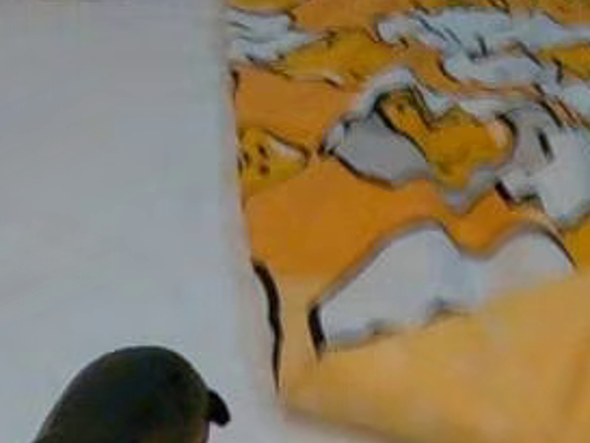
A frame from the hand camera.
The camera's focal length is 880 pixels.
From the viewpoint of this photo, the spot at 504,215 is eighteen inches away.
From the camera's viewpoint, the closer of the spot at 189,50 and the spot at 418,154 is the spot at 418,154.
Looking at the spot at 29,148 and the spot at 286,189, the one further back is the spot at 29,148.
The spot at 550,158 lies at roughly twenty-one inches from the camera.
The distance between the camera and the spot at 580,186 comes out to twenty inches.
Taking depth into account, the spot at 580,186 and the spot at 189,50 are seventeen inches apart.
